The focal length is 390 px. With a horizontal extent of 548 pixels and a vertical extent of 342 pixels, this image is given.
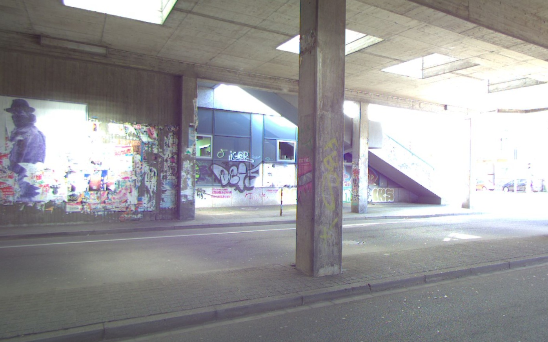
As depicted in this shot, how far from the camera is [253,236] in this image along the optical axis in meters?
9.20

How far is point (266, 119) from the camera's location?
58.8ft

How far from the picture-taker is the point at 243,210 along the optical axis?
14.7 meters

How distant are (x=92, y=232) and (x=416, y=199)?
16.7m

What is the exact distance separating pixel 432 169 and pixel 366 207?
18.6 ft

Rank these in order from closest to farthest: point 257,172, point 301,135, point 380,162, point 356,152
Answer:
1. point 301,135
2. point 356,152
3. point 257,172
4. point 380,162

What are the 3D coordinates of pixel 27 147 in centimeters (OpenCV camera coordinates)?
(-654, -59, 1108)

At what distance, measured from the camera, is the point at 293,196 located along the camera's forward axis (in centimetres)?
554

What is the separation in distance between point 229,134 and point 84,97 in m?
6.53

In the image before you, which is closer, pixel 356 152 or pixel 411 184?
pixel 356 152

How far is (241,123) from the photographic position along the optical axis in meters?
17.4

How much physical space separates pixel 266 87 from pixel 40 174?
24.1 feet

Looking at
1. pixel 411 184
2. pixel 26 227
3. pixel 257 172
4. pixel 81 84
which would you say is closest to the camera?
pixel 26 227

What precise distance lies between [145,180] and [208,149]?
4675mm

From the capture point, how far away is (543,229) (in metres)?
10.1

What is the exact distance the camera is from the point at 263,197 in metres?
17.8

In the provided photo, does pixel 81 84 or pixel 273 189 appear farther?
pixel 273 189

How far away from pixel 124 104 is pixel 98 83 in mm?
865

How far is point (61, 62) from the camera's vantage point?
11.4 m

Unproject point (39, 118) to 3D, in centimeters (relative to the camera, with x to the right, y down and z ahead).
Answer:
(-630, -137, 1119)

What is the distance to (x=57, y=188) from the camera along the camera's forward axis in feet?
37.3

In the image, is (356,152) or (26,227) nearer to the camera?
(26,227)

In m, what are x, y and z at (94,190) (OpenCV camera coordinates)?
(-5.13, 0.53, 11.74)
